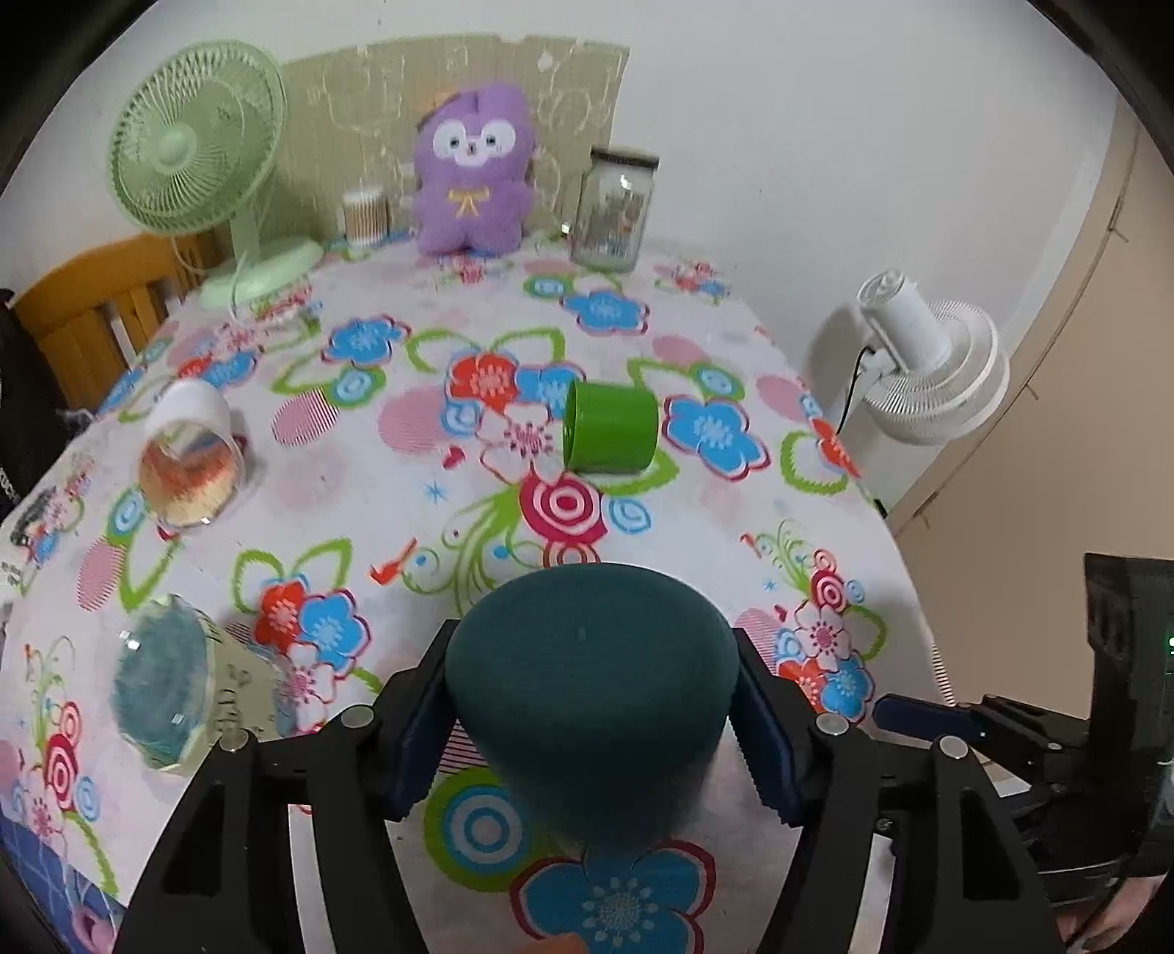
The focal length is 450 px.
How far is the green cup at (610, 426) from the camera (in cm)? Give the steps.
Real size ≈ 4.9 cm
Endpoints: (607, 472), (614, 384)
Size in pixels = √((614 − 607)² + (472 − 384)²) = 88 px
Depth = focal length × real size ÷ size in pixels = 450 × 4.9 ÷ 88 = 25.1 cm
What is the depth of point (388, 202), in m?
0.441
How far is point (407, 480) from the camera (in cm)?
24.5
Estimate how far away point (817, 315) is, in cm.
68.0
